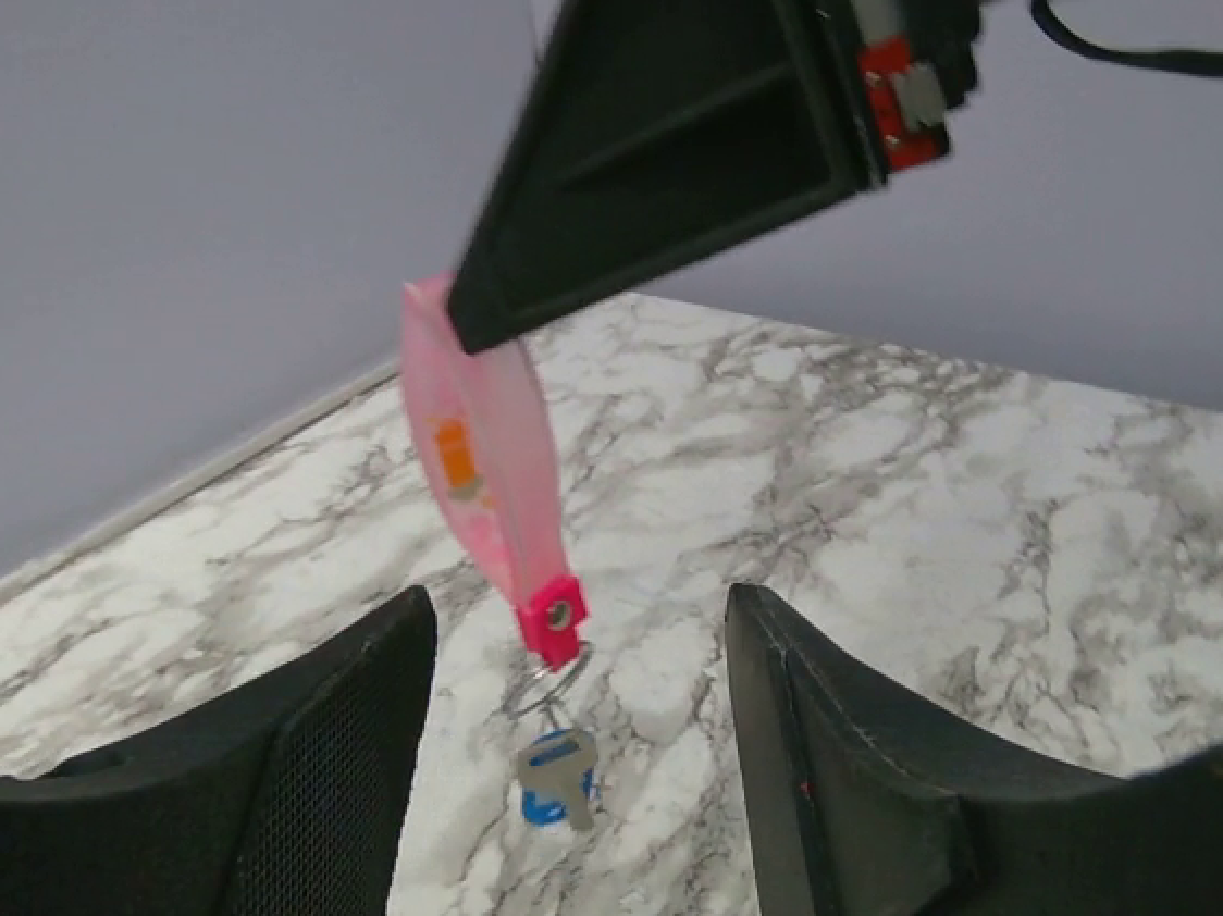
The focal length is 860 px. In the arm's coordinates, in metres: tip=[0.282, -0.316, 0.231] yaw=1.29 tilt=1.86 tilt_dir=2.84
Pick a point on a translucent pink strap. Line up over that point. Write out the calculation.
Translucent pink strap: at (488, 453)
Where the gripper would land: below the picture
Error right in the picture ≈ -0.020 m
Error up in the picture ≈ 0.041 m
Picture right, in the arm's axes = (cos(yaw), sin(yaw)) = (cos(1.29), sin(1.29)) = (0.277, 0.961)
Picture up, in the arm's axes = (-sin(yaw), cos(yaw)) = (-0.961, 0.277)
Move = error right · picture right + error up · picture up = -0.020 · (0.277, 0.961) + 0.041 · (-0.961, 0.277) = (-0.045, -0.008) m
Target = tip + move = (0.282, -0.316) + (-0.045, -0.008) = (0.237, -0.324) m
Distance to move = √((-0.045)² + (-0.008)²) = 0.046 m
Lined up to begin with (within 0.02 m)? 0.046 ≥ 0.02, so no
